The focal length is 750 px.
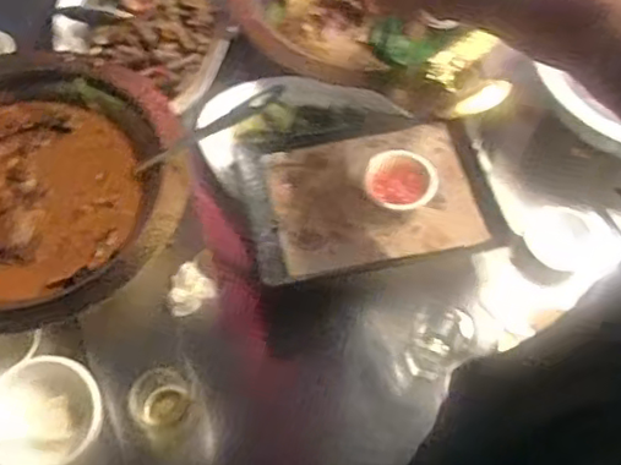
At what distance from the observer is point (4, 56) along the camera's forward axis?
842 millimetres

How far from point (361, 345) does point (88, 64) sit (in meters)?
0.442

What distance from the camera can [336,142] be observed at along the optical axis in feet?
2.618

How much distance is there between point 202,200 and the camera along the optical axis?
78.6 centimetres

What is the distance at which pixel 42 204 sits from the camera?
0.780 metres

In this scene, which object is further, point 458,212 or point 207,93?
point 207,93

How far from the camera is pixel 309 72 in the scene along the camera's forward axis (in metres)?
0.852

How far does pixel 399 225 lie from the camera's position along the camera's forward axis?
2.466 ft

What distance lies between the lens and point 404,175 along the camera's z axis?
755 millimetres

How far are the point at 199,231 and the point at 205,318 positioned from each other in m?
0.100

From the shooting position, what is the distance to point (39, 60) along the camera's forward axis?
0.837 meters

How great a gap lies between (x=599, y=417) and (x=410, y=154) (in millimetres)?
508

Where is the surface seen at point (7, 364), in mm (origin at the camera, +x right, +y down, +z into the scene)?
(-289, 126, 695)

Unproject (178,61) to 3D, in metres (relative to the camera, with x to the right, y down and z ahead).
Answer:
(-0.159, -0.206, 0.893)

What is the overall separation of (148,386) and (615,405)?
503 mm

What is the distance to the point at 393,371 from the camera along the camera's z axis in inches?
28.27

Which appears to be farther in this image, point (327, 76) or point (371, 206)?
point (327, 76)

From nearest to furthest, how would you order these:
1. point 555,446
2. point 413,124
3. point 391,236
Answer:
point 555,446, point 391,236, point 413,124

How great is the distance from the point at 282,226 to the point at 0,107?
14.16 inches

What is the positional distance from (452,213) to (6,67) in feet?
1.724

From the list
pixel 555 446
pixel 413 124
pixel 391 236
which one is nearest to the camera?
pixel 555 446

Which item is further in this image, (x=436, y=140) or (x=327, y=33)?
(x=327, y=33)

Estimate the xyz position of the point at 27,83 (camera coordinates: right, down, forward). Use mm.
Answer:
(-323, -170, 837)
